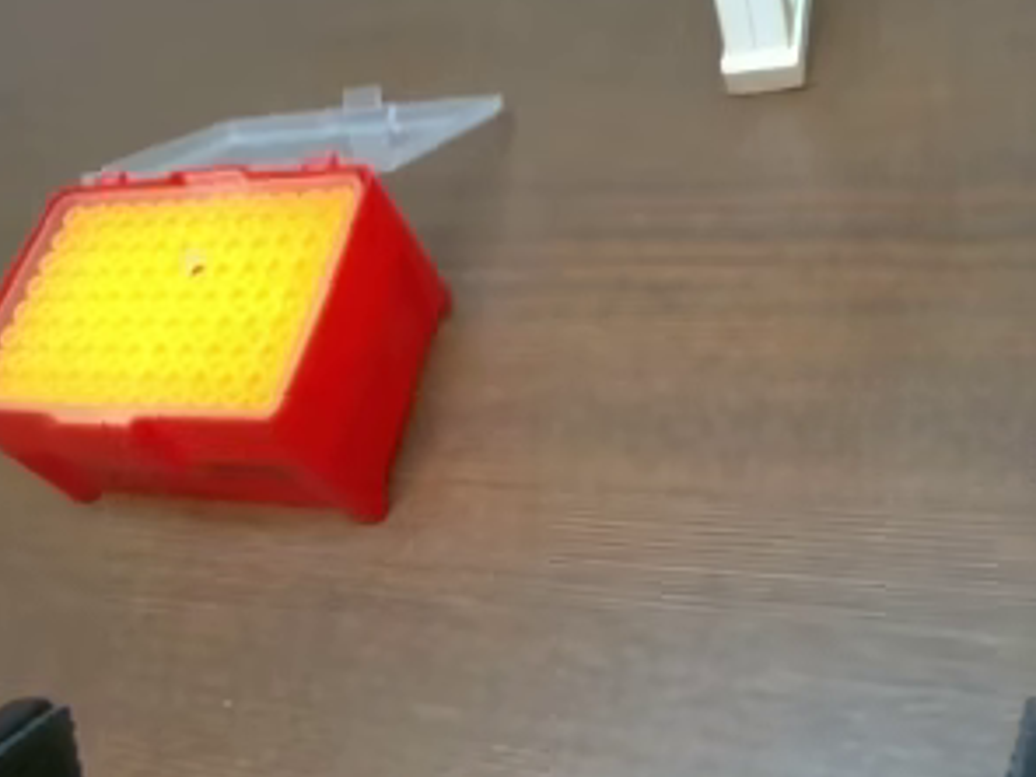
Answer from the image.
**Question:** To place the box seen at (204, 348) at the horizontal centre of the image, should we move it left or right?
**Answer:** right

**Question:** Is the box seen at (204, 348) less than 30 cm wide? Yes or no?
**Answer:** yes

